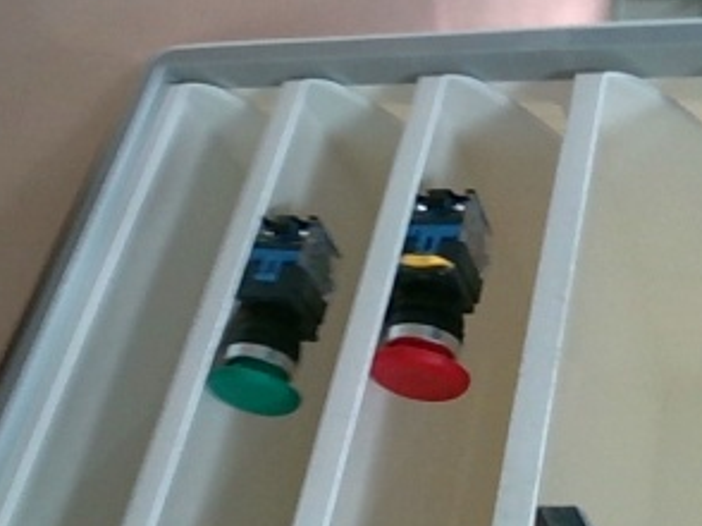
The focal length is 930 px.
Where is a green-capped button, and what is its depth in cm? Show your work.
Location: (263, 340)
Endpoints: (246, 412), (311, 215)
Size in pixels = √((311 - 246)² + (412 - 215)²) = 207 px
True size ≈ 8.4 cm
Depth = focal length × true size / size in pixels = 930 × 8.4 / 207 = 37.7 cm
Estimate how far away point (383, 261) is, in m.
0.35
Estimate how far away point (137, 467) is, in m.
0.37
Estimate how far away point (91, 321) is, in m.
0.40
